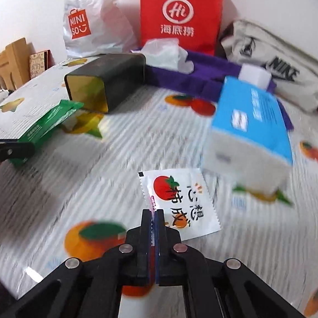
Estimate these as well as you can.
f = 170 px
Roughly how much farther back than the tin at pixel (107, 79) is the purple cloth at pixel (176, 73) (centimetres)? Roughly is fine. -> Approx. 7cm
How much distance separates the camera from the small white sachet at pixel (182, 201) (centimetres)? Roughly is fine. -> Approx. 15cm
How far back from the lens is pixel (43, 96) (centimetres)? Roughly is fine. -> Approx. 28cm
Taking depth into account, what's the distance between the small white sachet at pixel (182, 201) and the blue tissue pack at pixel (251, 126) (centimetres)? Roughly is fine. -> Approx. 9cm
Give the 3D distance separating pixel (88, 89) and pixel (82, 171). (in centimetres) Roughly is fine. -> Approx. 12cm
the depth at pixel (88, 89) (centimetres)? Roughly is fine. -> Approx. 21cm
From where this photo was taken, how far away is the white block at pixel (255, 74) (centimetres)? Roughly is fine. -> Approx. 28cm
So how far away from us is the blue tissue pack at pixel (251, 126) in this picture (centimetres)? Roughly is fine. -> Approx. 14cm
